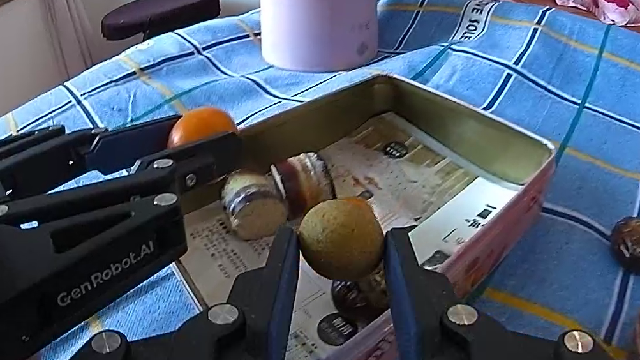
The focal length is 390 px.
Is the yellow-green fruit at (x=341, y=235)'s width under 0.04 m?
yep
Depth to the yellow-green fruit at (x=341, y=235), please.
0.112 m
